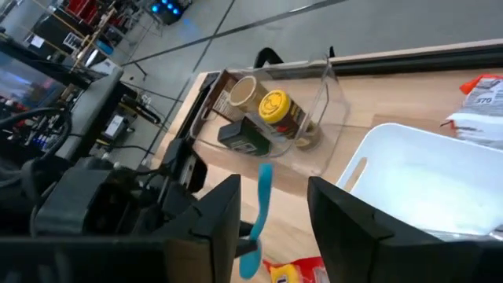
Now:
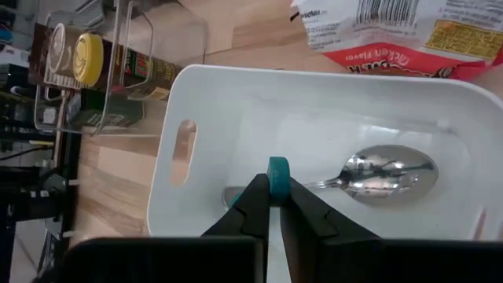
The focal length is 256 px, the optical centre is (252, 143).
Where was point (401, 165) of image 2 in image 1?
out of view
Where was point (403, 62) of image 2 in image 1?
out of view
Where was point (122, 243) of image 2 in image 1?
on the gripper
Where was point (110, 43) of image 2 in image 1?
[292, 100]
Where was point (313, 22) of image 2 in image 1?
[469, 134]
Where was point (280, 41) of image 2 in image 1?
hidden
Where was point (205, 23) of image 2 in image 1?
[348, 104]
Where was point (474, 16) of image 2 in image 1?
out of view
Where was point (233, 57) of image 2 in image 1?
hidden
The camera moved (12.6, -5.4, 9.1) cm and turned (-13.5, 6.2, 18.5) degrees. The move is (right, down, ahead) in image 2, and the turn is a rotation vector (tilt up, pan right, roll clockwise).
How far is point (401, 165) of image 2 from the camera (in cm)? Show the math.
Same point in image 1: out of view, so can't triangulate
Estimated depth ≈ 15.1 cm
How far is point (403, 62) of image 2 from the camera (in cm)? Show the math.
Same point in image 1: out of view, so can't triangulate
Estimated depth ≈ 14.4 cm
